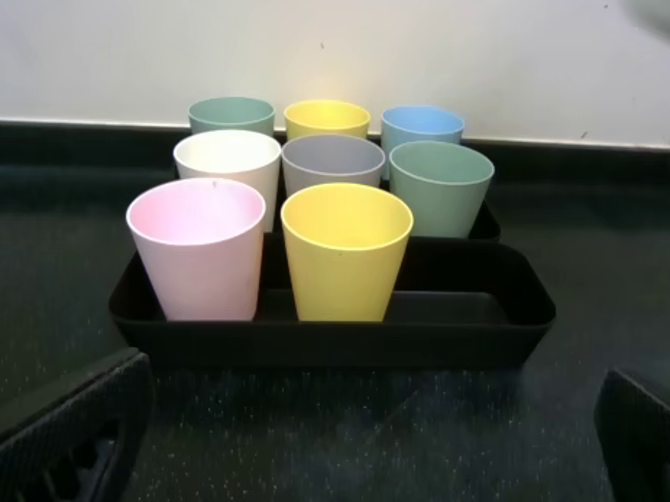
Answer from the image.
Query: Along the tool's pointing axis, how far past the tip is the blue cup at pixel x=413, y=117? Answer in cm.
Result: 36.7
Query: Would a 8.7 centimeters advance of the TCP along its approach vector fall short of the black tray at pixel x=471, y=313? Write 1 for yes and 0 for no.
Result: 1
Query: how far left-right is the pink cup at pixel x=194, y=219 relative to the hand
Answer in cm. Count left as positive.
Result: +10.8
Query: Is the closest approach of the TCP's axis to the white cup at pixel x=226, y=154 within 5 centimeters? Write 1 for yes and 0 for no.
Result: 0
Query: Hey, is the yellow cup at pixel x=346, y=219 within 10 centimeters of your fingertips right now? Write 1 for yes and 0 for no.
Result: 0
